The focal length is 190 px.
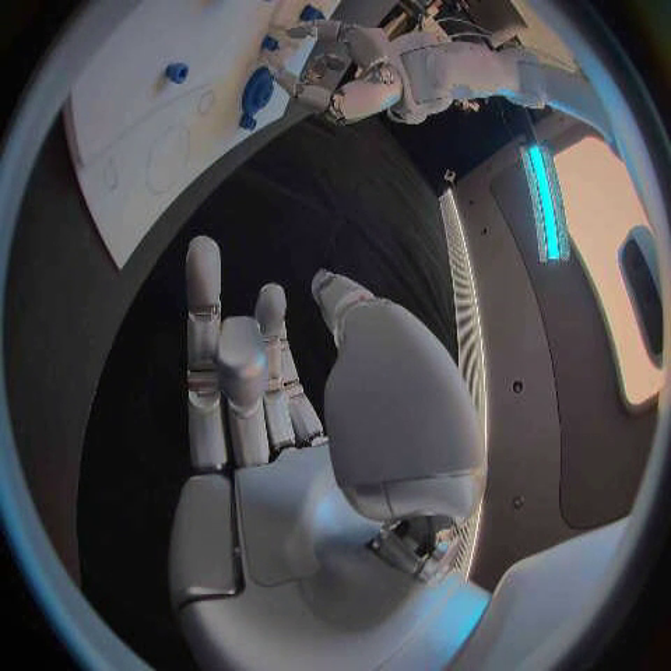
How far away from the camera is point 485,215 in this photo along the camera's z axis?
5.803 ft
